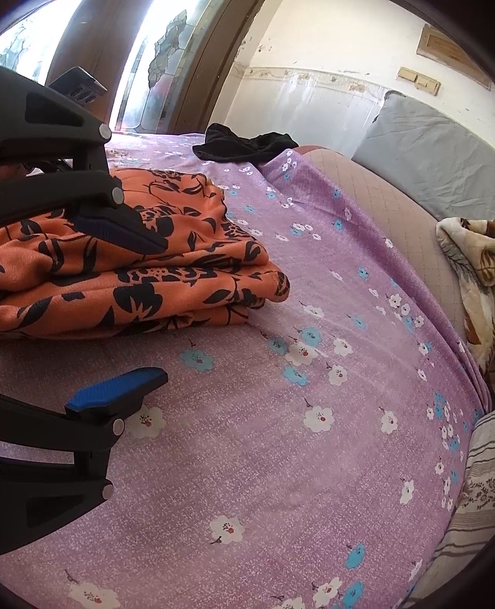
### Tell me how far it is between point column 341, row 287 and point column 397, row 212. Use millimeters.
286

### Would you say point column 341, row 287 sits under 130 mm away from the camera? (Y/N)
N

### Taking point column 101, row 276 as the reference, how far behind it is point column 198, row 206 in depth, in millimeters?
130

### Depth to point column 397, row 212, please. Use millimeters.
377

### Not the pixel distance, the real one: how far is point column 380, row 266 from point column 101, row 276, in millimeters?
447

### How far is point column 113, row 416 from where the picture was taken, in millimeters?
72

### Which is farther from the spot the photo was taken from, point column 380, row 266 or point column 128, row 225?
point column 380, row 266

